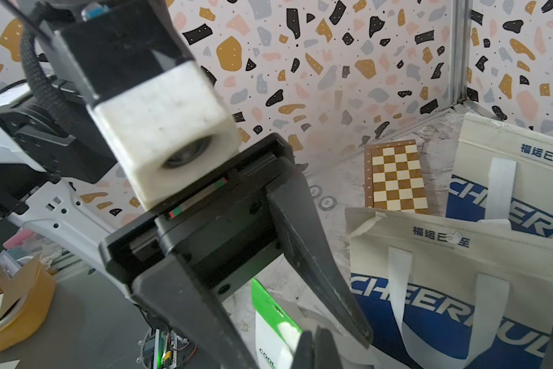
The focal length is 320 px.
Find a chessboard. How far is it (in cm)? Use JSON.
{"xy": [393, 172], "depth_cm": 68.2}
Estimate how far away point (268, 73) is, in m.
0.706
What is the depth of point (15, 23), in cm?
52.4
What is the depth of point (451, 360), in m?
0.347
